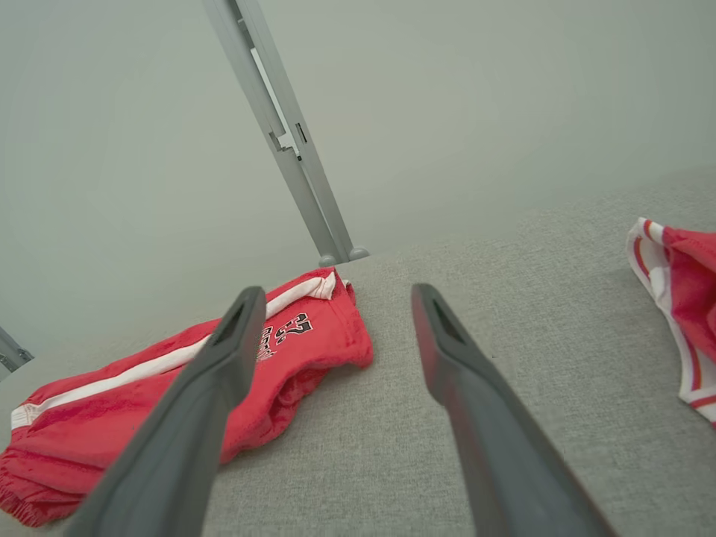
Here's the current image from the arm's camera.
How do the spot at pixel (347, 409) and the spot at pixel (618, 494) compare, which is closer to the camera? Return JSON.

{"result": "spot at pixel (618, 494)"}

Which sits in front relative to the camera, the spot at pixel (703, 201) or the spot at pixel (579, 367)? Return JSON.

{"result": "spot at pixel (579, 367)"}

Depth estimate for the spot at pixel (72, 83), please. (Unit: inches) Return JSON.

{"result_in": 23.9}

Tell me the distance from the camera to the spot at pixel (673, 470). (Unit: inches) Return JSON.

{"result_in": 6.7}

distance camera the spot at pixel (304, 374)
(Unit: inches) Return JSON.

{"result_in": 10.2}

